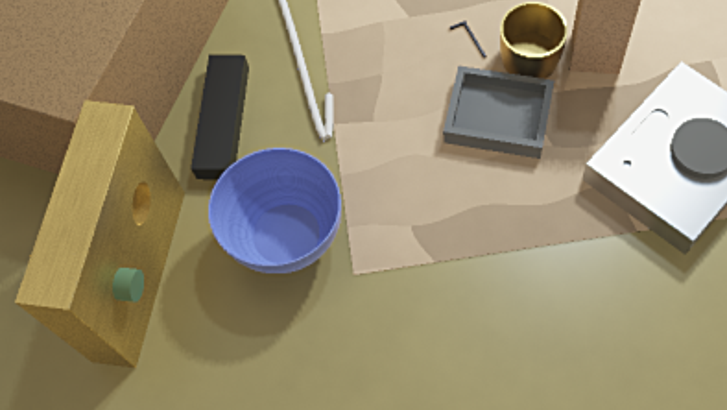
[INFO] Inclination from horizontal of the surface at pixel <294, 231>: 0°
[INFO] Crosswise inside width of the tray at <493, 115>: 47 millimetres
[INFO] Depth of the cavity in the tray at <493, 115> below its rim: 10 millimetres
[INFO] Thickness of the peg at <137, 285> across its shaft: 20 millimetres
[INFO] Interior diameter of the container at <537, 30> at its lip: 45 millimetres
